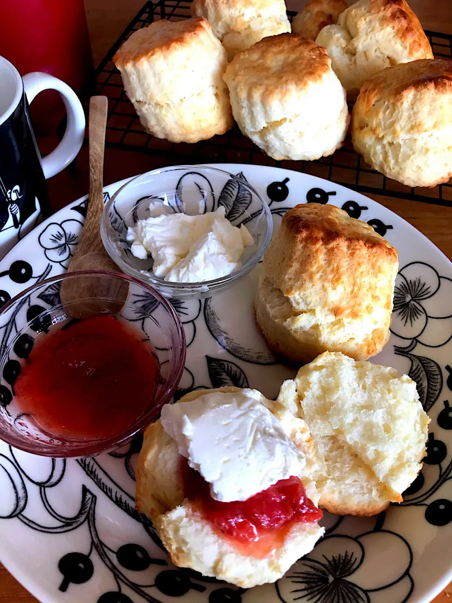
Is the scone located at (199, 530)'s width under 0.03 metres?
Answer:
No.
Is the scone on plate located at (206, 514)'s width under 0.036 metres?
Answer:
No.
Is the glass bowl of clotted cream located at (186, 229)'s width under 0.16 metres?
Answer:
Yes.
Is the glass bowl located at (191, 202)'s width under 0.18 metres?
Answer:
Yes.
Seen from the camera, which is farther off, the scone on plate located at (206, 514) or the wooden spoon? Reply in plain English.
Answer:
Of the scone on plate located at (206, 514) and the wooden spoon, the more distant from the viewpoint is the wooden spoon.
